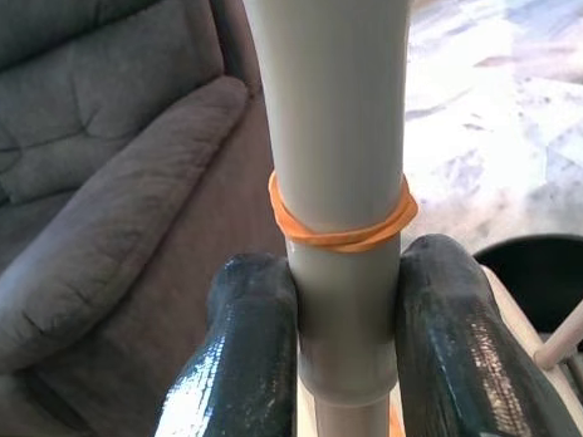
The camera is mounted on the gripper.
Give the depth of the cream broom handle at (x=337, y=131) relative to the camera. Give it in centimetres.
7.1
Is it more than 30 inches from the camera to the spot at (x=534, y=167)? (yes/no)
yes
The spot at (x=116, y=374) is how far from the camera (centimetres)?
76.9
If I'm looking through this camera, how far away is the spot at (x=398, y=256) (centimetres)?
8.9
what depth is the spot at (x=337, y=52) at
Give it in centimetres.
6.5
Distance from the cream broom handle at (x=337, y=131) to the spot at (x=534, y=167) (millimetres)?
1468
